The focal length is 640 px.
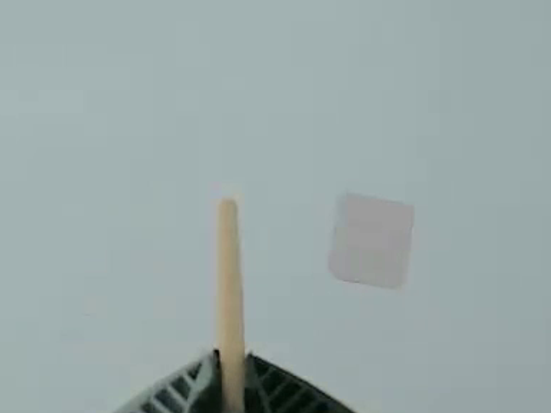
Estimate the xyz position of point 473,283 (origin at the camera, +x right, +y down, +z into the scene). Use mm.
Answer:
(141, 55, 457)

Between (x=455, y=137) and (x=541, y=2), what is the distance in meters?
0.119

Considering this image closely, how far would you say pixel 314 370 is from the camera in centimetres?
44.1

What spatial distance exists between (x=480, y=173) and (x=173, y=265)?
22.6cm

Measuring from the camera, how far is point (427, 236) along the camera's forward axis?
0.453 metres

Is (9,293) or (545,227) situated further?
(545,227)

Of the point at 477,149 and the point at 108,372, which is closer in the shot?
the point at 108,372

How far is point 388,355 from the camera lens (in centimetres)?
44.9

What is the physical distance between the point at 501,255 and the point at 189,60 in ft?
0.843

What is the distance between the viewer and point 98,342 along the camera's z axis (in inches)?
16.25

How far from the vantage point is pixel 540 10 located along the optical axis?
478 millimetres

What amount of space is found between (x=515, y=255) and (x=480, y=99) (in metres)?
0.115

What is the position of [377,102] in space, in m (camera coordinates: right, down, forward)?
(0.071, -0.073, 0.458)

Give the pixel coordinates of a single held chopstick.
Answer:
(228,279)

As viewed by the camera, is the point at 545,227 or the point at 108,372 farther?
the point at 545,227

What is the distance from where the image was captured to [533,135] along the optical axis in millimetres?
470

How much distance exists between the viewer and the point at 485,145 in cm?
46.5

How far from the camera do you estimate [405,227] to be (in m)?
0.452

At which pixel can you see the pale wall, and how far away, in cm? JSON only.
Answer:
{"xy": [5, 79], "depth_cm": 42.0}
